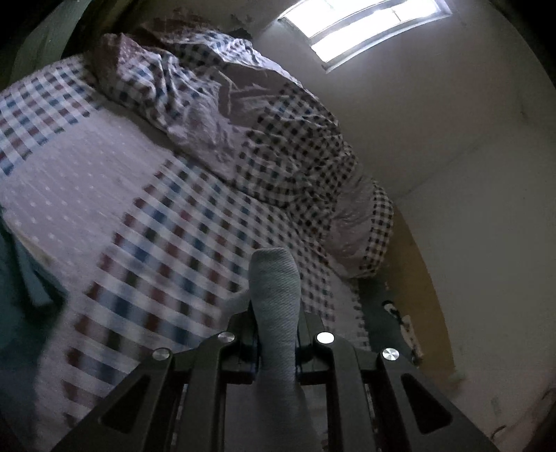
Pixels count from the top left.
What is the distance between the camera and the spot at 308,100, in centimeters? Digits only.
75.6
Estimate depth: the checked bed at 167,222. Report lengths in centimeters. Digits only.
36.7
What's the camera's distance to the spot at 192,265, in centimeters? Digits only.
36.8
